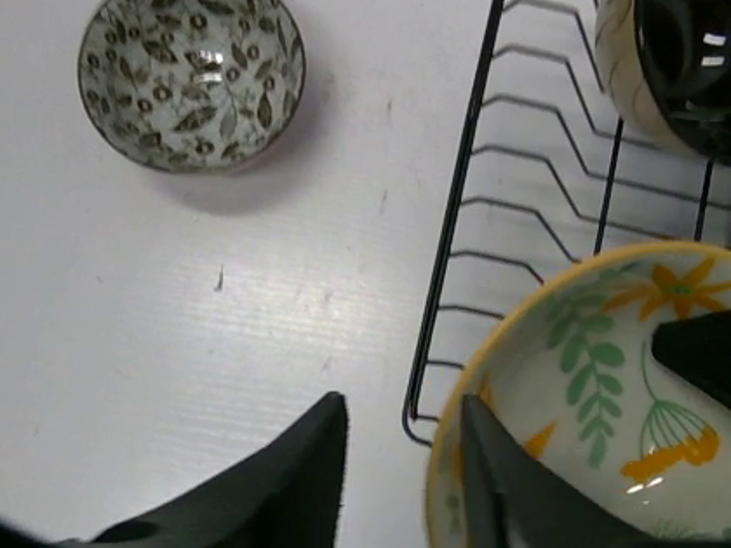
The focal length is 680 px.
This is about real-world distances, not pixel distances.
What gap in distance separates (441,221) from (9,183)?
0.839ft

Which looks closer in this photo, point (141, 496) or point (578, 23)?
point (141, 496)

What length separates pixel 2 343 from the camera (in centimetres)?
40.8

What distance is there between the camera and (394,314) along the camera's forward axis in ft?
1.320

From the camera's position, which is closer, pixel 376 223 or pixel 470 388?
pixel 470 388

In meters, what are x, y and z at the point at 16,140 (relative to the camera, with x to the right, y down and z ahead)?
(-0.206, -0.079, 0.430)

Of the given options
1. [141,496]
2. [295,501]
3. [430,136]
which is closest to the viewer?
[295,501]

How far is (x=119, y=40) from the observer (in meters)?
0.393

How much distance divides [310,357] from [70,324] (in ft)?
0.459

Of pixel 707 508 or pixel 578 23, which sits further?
pixel 578 23

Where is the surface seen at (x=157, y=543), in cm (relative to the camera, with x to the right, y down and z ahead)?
(-2.0, 2.7, 6.7)

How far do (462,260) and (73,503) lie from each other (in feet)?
0.859

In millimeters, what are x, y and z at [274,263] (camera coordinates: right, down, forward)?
(-53, -5, 410)

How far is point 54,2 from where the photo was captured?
0.445m

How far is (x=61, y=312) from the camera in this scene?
41.0 centimetres

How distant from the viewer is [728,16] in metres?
0.307

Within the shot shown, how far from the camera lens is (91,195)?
1.383 feet

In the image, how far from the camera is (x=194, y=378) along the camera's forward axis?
40.0cm

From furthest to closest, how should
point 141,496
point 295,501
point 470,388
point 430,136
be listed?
point 430,136 > point 141,496 > point 470,388 > point 295,501

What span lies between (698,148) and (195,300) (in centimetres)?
28.0

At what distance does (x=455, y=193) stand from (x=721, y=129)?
0.129 m

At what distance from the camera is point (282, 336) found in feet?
1.320

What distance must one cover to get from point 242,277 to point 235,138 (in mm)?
81
